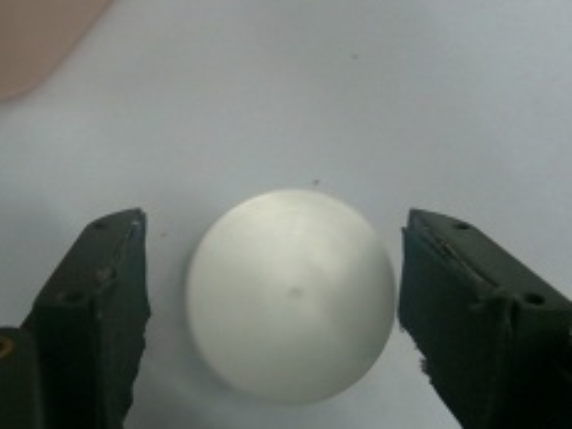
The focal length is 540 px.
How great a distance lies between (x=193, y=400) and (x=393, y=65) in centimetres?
11.7

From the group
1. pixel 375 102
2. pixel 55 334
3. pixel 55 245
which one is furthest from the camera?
pixel 375 102

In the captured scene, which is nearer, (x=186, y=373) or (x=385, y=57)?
(x=186, y=373)

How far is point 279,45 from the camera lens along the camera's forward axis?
0.164 m

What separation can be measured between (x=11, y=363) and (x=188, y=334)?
0.291 ft

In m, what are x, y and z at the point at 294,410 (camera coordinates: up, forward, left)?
(-0.056, 0.154, -0.002)

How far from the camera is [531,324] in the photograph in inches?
2.69

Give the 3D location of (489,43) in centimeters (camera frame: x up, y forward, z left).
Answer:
(5.5, 17.9, -6.4)

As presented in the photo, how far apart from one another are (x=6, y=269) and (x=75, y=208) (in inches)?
1.00

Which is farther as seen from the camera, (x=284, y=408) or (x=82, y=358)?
(x=284, y=408)

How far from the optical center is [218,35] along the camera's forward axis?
160 millimetres

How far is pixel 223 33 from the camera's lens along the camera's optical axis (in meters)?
0.161

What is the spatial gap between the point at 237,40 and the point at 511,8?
9.1cm

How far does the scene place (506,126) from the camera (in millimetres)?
177

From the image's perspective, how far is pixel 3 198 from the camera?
0.467ft

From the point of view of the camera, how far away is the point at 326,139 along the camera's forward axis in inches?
6.46

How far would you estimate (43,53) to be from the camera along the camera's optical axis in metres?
0.148
